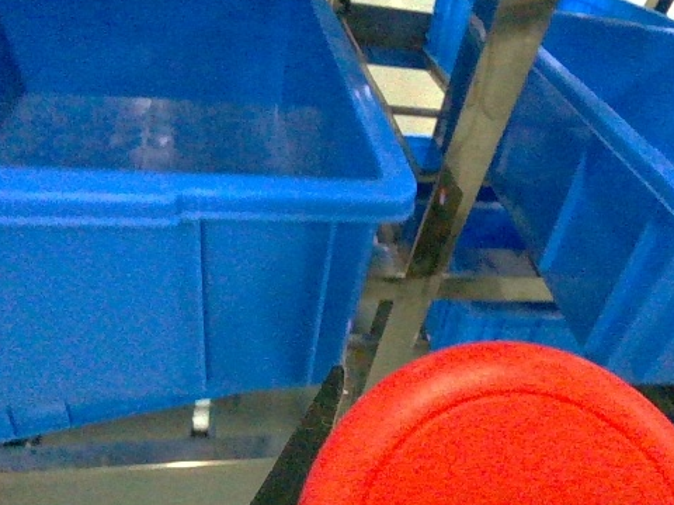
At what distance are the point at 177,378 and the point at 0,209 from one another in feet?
0.46

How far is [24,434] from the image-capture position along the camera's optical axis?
0.76 metres

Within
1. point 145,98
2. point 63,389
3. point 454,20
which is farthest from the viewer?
point 454,20

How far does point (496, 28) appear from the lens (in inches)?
13.41

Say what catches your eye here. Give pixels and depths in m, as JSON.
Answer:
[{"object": "slanted steel post", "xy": [483, 121], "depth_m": 0.382}, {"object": "red button", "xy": [518, 474], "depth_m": 0.069}]

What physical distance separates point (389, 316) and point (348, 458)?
0.48 m

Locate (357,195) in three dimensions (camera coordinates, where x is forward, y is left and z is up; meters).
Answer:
(0.272, -0.010, 0.027)

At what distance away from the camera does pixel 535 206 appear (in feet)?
1.72

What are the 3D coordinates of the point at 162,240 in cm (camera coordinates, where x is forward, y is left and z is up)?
(26.5, 7.9, 0.5)

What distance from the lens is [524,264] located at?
0.54m

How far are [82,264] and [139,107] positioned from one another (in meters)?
0.46

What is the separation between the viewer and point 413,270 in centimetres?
49.9

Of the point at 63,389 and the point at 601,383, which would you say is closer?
the point at 601,383

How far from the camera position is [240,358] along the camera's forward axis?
13.23 inches

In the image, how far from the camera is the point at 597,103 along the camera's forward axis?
426 mm

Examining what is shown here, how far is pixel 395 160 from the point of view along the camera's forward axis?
0.31 meters

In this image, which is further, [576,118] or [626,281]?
[576,118]

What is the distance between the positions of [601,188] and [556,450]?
1.291ft
